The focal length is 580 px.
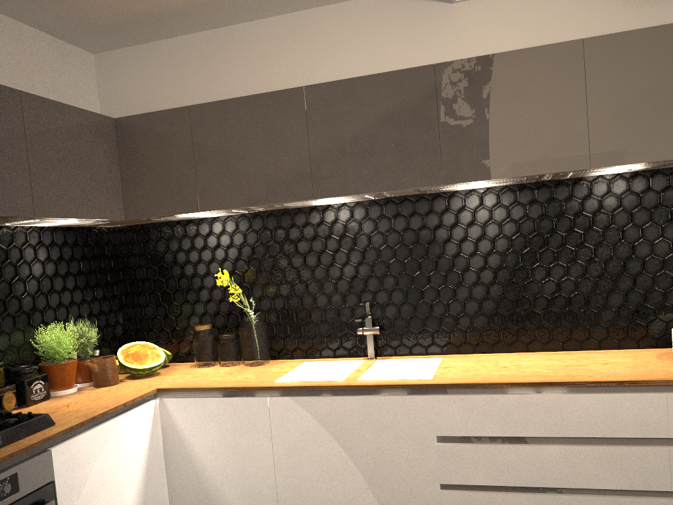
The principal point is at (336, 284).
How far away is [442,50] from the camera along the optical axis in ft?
9.40

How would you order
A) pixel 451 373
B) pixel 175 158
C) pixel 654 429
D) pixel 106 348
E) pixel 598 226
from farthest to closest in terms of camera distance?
pixel 106 348 → pixel 175 158 → pixel 598 226 → pixel 451 373 → pixel 654 429

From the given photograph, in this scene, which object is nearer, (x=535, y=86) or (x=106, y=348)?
(x=535, y=86)

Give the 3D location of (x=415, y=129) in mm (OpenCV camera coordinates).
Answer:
(348, -685, 2579)

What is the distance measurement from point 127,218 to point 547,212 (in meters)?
2.10

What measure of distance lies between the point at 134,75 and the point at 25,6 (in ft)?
2.27

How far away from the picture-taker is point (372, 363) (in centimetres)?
292

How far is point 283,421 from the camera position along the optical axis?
8.52ft

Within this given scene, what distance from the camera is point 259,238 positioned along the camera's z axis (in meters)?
3.20

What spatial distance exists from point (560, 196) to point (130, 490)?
7.76 ft

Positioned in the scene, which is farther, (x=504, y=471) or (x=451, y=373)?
(x=451, y=373)

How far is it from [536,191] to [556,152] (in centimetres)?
37

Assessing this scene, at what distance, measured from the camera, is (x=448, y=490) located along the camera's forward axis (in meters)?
2.43

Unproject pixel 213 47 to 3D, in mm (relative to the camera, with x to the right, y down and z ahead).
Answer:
(-673, -1304, 3197)

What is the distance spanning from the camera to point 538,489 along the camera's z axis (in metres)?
2.33

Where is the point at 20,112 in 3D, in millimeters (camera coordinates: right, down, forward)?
(-1304, -712, 2404)

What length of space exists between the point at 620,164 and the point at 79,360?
8.79 ft

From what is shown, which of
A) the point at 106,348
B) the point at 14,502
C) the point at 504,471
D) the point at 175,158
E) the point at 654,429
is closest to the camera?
the point at 14,502

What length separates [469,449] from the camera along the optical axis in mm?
2378

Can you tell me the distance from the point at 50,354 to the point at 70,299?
0.38 m

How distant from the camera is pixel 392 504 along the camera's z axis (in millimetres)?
2488

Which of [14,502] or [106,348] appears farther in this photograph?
[106,348]

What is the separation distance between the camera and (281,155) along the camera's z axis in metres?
2.76
